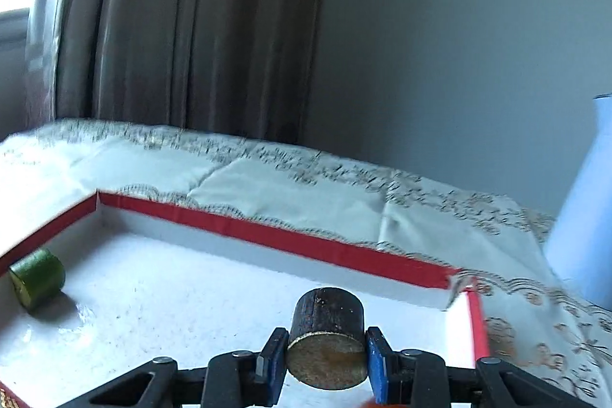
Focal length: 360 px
From the image, estimate how long the cut dark stub located at 327,352 really is. Answer in a sentence.
I'd say 1.5 inches.
For my lab report, what is the width of the cut dark stub located at 327,352? Tell me briefly.
1.0 inches, roughly.
quick check: the blue kettle located at 611,237 or the cut dark stub located at 327,352 closer to cam? Tell me briefly.
The cut dark stub, I think.
distance the cut dark stub located at 327,352 and the blue kettle located at 611,237
Tell me briefly.
13.5 inches or so.
